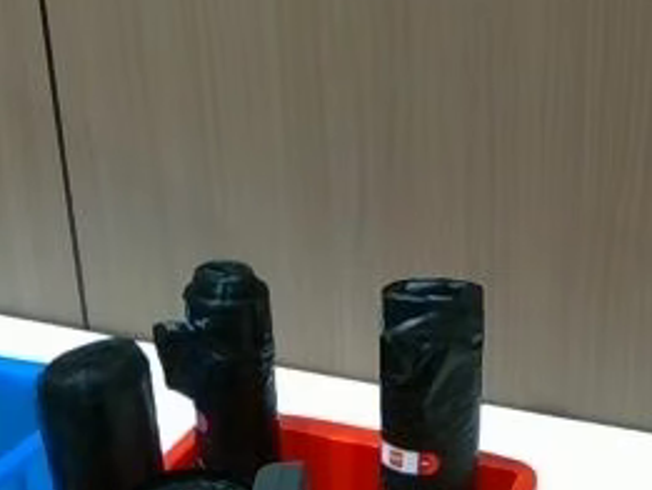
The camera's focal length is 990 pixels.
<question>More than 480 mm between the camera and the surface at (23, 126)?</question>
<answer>yep</answer>
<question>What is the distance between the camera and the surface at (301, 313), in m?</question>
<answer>The surface at (301, 313) appears at a camera distance of 0.706 m.</answer>
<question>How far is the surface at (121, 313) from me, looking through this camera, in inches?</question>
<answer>Measured from the camera, the surface at (121, 313) is 30.7 in away.</answer>
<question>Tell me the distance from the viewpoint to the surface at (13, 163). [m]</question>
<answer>In this image, the depth of the surface at (13, 163) is roughly 0.771 m.</answer>
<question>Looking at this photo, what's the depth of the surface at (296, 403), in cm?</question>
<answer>The distance from the camera to the surface at (296, 403) is 68.2 cm.</answer>
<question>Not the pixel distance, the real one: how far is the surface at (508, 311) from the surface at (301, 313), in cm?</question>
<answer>Taking depth into account, the surface at (508, 311) and the surface at (301, 313) are 15.3 cm apart.</answer>
